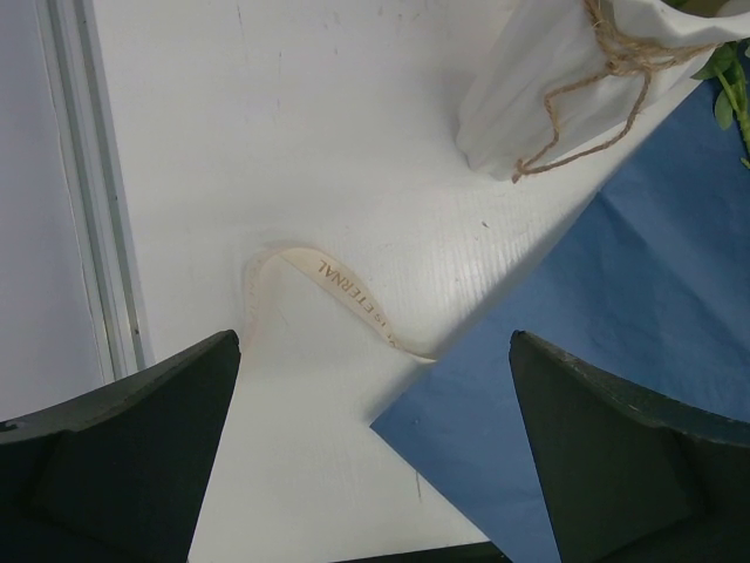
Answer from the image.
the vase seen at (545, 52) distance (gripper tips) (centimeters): 14.2
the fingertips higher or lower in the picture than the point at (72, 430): higher
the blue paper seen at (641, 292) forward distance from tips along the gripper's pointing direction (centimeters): 15.4
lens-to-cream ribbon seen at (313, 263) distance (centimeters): 37.8
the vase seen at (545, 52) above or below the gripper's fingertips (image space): above
